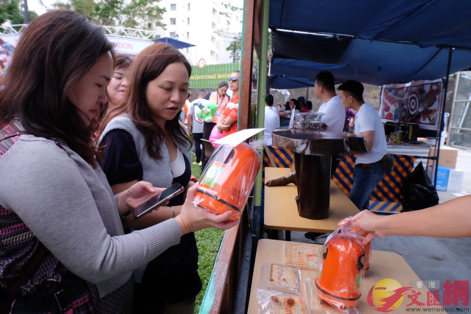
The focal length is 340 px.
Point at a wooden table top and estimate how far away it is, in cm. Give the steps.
Position in the image: (373, 276)
Edge pixels: (254, 267), (427, 288)
Size in the image = √((427 − 254)² + (288 − 267)²) = 174 px
Real size ≈ 51.4 cm
Depth = focal length × real size / size in the image = 340 × 51.4 / 174 = 100.4 cm
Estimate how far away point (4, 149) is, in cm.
55.6
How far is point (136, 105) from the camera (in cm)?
94.1
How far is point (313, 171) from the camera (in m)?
1.305
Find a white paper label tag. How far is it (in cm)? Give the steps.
Position in the image: (238, 137)
Edge pixels: (215, 143), (266, 127)
Size in the image = √((266 − 215)² + (143 − 127)²) = 53 px
Real size ≈ 11.3 cm
Depth = focal length × real size / size in the image = 340 × 11.3 / 53 = 72.5 cm
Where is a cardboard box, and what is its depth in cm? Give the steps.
Position in the image: (445, 157)
Edge pixels: (427, 162), (457, 156)
Size in the image = √((457 − 427)² + (162 − 156)²) = 31 px
Real size ≈ 35.9 cm
Depth = focal length × real size / size in the image = 340 × 35.9 / 31 = 393.7 cm
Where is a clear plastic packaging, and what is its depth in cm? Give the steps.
Position in the image: (341, 270)
Edge pixels: (338, 309), (345, 230)
Size in the image = √((345 − 338)² + (309 − 230)²) = 79 px
Real size ≈ 18.8 cm
Depth = focal length × real size / size in the image = 340 × 18.8 / 79 = 80.9 cm
